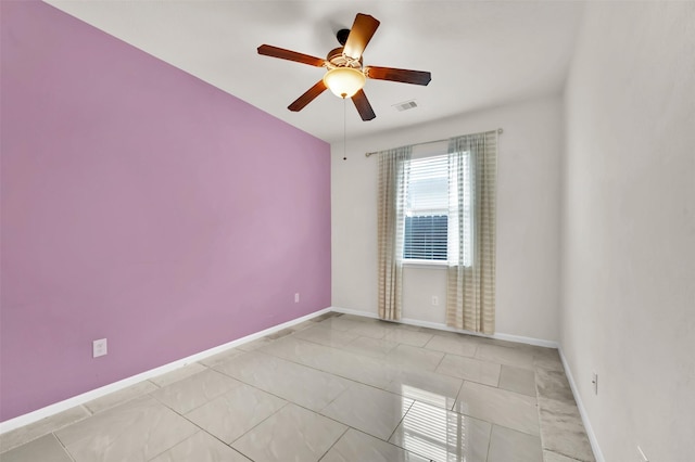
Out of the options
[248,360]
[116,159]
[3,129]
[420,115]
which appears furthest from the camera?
[420,115]

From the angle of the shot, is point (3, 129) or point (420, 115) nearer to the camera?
point (3, 129)

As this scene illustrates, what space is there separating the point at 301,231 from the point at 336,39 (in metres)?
2.43

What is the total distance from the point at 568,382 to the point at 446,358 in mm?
953

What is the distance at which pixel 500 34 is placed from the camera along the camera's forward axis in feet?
7.03

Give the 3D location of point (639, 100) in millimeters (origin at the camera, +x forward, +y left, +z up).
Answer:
(1040, -1056, 474)

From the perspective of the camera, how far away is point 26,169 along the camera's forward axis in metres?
1.80

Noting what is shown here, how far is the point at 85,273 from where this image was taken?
6.69ft

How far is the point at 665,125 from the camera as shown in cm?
86

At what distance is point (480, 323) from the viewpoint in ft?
11.1

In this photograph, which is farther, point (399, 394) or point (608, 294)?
point (399, 394)

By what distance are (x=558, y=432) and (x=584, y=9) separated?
268 cm

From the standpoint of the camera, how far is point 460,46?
2.28m

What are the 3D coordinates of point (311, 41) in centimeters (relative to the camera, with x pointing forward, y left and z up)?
(223, 28, 147)

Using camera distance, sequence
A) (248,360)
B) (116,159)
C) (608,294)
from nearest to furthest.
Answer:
(608,294) → (116,159) → (248,360)

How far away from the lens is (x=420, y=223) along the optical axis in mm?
3863

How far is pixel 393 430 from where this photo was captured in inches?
69.5

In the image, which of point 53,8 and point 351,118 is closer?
point 53,8

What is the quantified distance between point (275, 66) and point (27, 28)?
157 cm

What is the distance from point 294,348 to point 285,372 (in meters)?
0.53

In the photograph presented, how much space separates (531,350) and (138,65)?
4.50 metres

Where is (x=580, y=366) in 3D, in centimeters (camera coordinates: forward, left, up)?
(198, -160, -93)

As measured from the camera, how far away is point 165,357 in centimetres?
250
